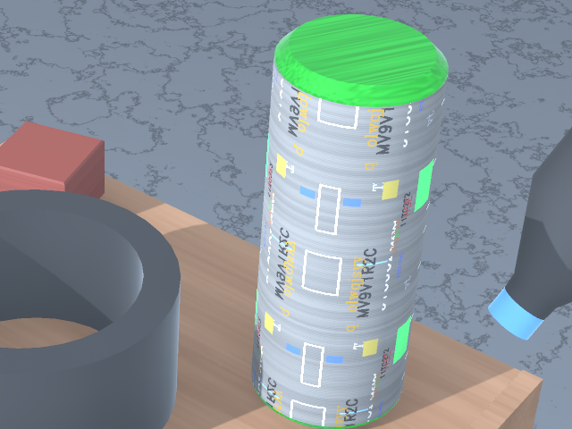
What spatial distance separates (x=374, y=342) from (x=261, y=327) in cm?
4.0

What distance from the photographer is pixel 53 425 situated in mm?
471

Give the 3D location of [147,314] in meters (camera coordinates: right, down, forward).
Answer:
(-0.044, 0.032, 0.485)

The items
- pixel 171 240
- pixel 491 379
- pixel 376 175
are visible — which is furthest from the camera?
pixel 171 240

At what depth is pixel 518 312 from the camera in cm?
88.6

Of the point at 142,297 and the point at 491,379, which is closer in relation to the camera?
the point at 142,297

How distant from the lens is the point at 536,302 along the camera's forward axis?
88.2cm

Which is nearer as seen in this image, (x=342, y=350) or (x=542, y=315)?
(x=342, y=350)

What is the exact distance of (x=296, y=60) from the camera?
0.452 m

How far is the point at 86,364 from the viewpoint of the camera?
463 millimetres

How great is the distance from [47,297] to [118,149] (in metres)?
2.259

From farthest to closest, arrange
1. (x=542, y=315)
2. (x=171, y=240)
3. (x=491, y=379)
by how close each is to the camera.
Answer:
(x=542, y=315)
(x=171, y=240)
(x=491, y=379)

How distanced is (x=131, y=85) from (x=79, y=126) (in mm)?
186

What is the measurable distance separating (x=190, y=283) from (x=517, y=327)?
13.99 inches

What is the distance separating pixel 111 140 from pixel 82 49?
356 mm

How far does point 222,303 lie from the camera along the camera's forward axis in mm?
571

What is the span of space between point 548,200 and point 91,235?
0.389 meters

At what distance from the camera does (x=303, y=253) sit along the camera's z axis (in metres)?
0.475

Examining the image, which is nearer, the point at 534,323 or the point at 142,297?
the point at 142,297

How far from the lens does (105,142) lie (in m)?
2.812

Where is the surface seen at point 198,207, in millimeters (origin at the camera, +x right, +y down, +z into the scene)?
(-152, -12, 2656)

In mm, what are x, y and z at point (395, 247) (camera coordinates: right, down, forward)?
(34, 10, 475)

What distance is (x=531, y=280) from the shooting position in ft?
2.880
